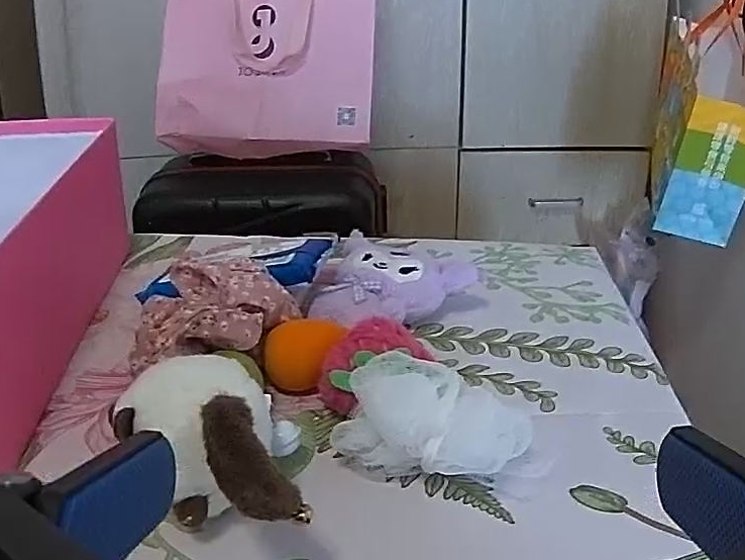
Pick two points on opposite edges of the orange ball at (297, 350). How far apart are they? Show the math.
True size: about 4.4 cm
Edges: (278, 389), (313, 320)
Apparent size = sqrt((313 - 278)^2 + (389 - 320)^2) = 77 px
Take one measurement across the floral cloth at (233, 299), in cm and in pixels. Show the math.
True size: about 8.7 cm
Edges: (139, 317), (287, 290)
Apparent size = sqrt((287 - 139)^2 + (317 - 290)^2) = 150 px
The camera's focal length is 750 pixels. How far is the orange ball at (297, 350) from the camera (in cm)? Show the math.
Distance from the camera = focal length * true size / apparent size = 750 * 4.4 / 77 = 42.9 cm
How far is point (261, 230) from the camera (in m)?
1.031
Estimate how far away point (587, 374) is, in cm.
44.3
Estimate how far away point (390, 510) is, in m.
0.341
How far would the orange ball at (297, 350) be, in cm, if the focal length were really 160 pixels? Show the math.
Distance from the camera = focal length * true size / apparent size = 160 * 4.4 / 77 = 9.1 cm
